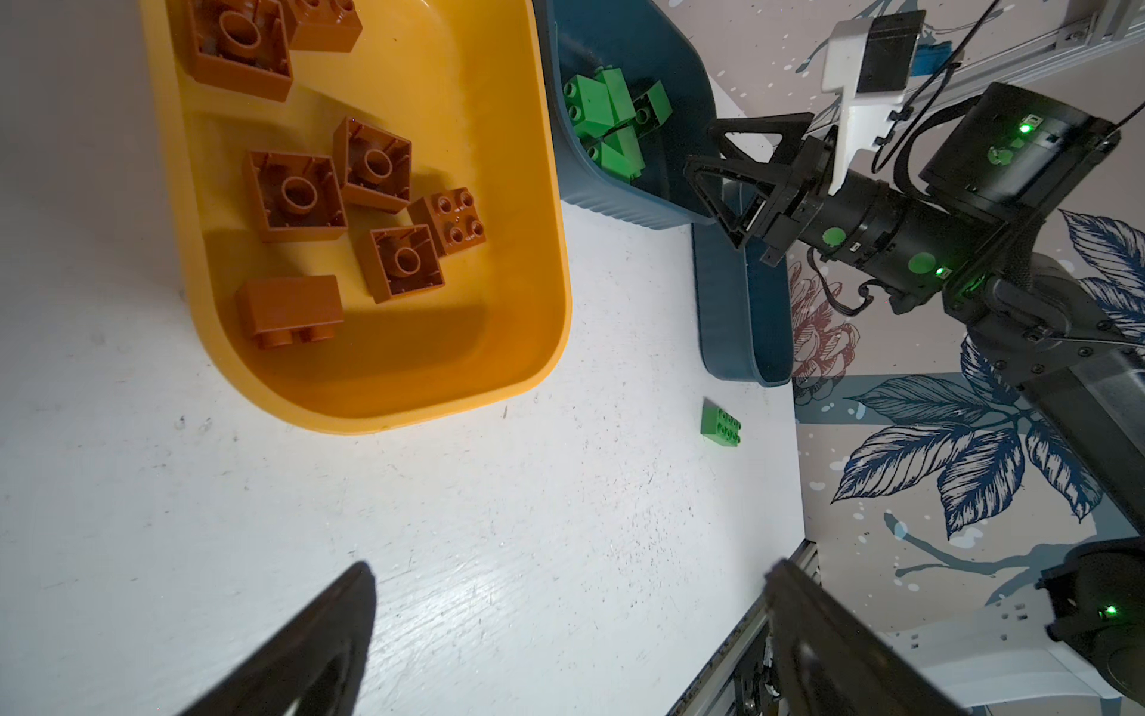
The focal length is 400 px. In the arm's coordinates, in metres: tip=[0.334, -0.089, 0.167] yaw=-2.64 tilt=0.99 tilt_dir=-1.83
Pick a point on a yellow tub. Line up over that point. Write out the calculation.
Yellow tub: at (496, 321)
Where the gripper would land: (339, 503)
Offset right in the picture ≈ 0.079 m
Offset up in the picture ≈ 0.097 m
Picture right, in the arm's axes = (cos(yaw), sin(yaw)) = (cos(-2.64), sin(-2.64)) = (-0.877, -0.481)
Picture up, in the arm's axes = (-sin(yaw), cos(yaw)) = (0.481, -0.877)
Move = offset right · picture right + offset up · picture up = 0.079 · (-0.877, -0.481) + 0.097 · (0.481, -0.877) = (-0.023, -0.123) m
Goal = tip + move = (0.334, -0.089) + (-0.023, -0.123) = (0.311, -0.212) m
Length of the move = √((-0.023)² + (-0.123)²) = 0.125 m
Lined up before moving (within 0.02 m)? 0.125 ≥ 0.02, so no
